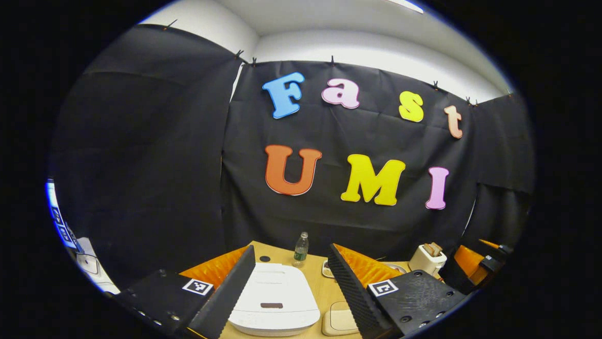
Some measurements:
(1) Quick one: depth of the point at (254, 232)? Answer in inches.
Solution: approximately 35.3 in
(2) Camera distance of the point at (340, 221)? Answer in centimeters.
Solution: approximately 85.0 cm
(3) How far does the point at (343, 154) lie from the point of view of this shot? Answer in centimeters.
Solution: approximately 85.4 cm
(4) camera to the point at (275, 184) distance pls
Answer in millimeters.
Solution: approximately 908 mm
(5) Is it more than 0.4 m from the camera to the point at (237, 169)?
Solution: yes
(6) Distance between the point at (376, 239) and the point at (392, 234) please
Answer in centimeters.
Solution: approximately 10.2 cm
